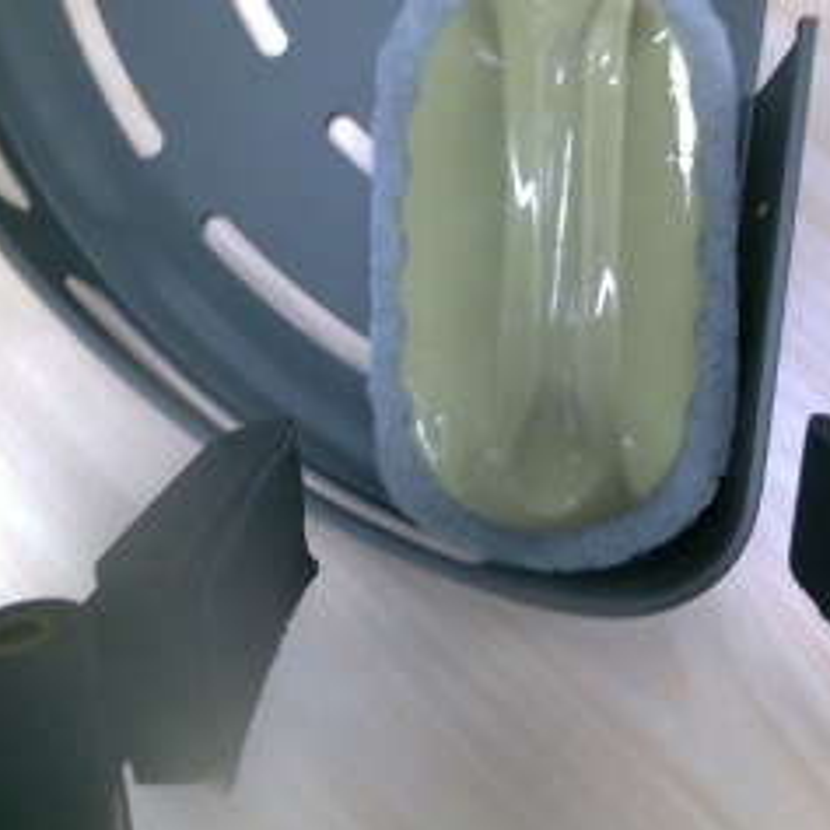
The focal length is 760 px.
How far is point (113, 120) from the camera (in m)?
0.192
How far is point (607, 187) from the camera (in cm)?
14.3
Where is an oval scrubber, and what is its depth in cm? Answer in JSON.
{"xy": [551, 215], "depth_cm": 14.3}
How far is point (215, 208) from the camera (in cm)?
19.1
